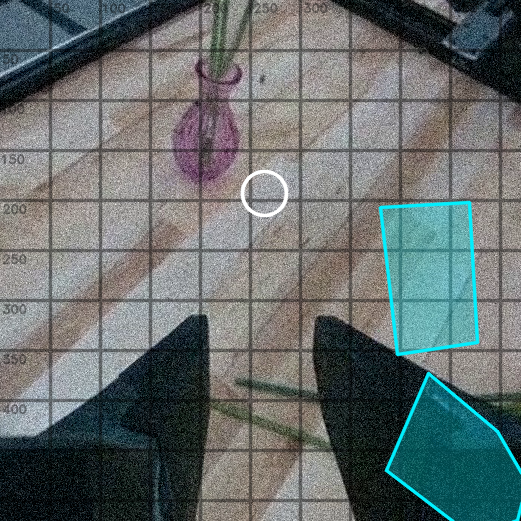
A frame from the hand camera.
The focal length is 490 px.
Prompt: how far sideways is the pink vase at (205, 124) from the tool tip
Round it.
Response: Roughly 2 centimeters to the left.

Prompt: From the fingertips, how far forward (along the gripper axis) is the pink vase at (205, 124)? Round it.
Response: 33 centimeters more.

